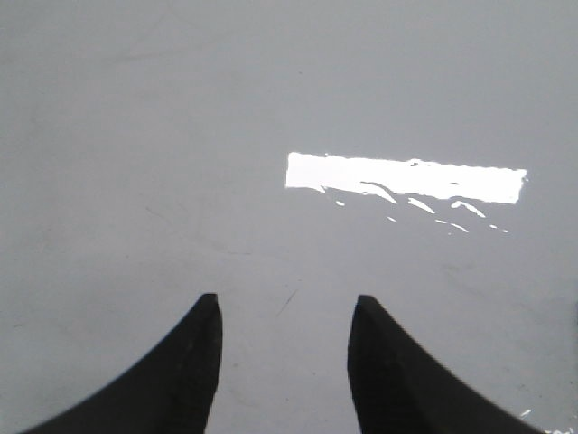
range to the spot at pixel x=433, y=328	23.6 cm
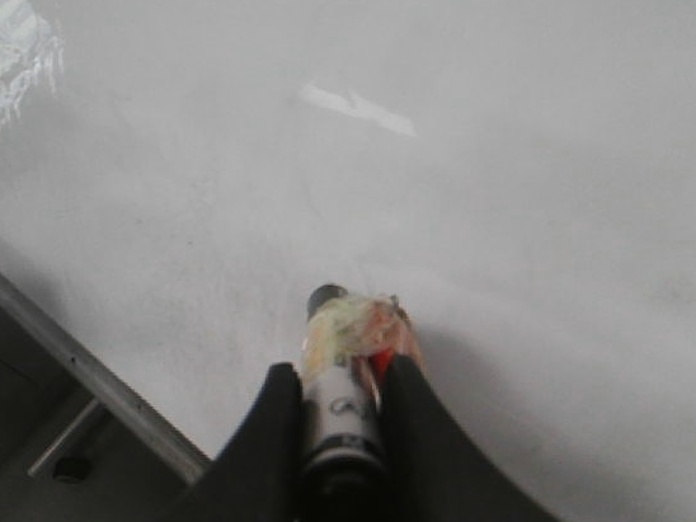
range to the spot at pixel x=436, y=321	23.0 cm
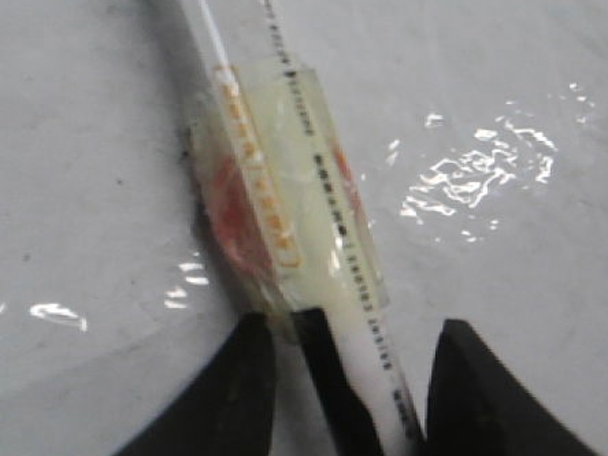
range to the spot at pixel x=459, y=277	15.3 cm
